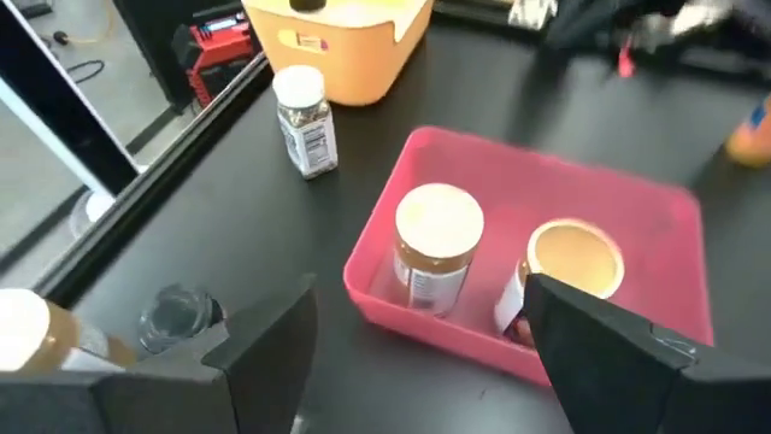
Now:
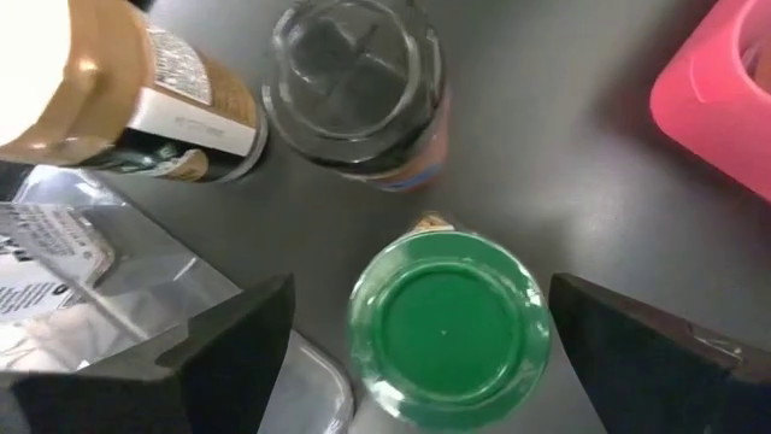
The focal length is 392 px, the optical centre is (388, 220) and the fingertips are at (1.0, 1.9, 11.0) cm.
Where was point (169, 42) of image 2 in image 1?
[88, 328]
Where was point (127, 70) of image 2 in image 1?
[66, 339]
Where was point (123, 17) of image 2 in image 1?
[68, 318]
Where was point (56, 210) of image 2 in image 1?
out of view
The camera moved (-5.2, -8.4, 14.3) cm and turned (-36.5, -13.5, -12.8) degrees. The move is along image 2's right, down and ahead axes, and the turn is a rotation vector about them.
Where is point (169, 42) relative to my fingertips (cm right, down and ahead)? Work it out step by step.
Match in image 1: (88, 328)
Lens distortion: too large to triangulate
Depth by eye ≈ 13.1 cm
Right of the camera = (x − centre x) × depth ÷ focal length = (169 − 388) × 13.1 ÷ 392 = -7.3 cm
Down from the camera = (y − centre y) × depth ÷ focal length = (42 − 220) × 13.1 ÷ 392 = -5.9 cm
Offset = (right, down, depth) − fingertips = (-7.3, -5.9, 13.1) − (1.0, 1.9, 11.0) = (-8.3, -7.8, 2.1) cm
Between the fingers? no
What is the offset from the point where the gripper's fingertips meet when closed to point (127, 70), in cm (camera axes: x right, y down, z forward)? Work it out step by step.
Match in image 1: (66, 339)
Lens distortion: small
With the camera's turn undone = (66, 339) rotated by (36.5, 13.5, 12.8) degrees = (194, 22)
Parallax in x = 194 − 127 = 67 px
Pixels from centre = 194 − 388 = -194 px
Depth = (focal length × move right − pixels from centre × move ahead) ÷ parallax = (392 × (-5.2) − (-194) × 14.3) ÷ 67 = (-2038.4 − (-2774.2)) ÷ 67 = 735.8 ÷ 67 = 11.0 cm
Right of the camera = (x − centre x) × depth ÷ focal length = (127 − 388) × 11.0 ÷ 392 = -7.3 cm
Down from the camera = (y − centre y) × depth ÷ focal length = (70 − 220) × 11.0 ÷ 392 = -4.2 cm
Offset = (right, down, depth) − fingertips = (-7.3, -4.2, 11.0) − (1.0, 1.9, 11.0) = (-8.3, -6.1, 0.0) cm
Between the fingers? no
